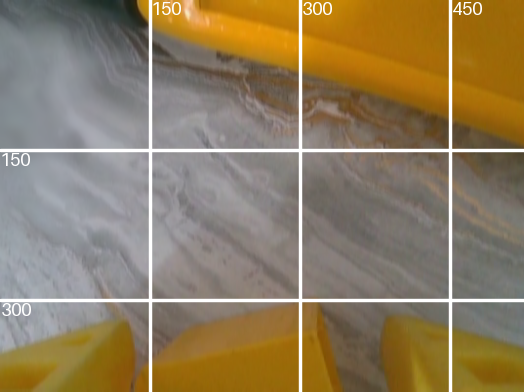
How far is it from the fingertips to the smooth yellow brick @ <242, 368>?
0.7 inches

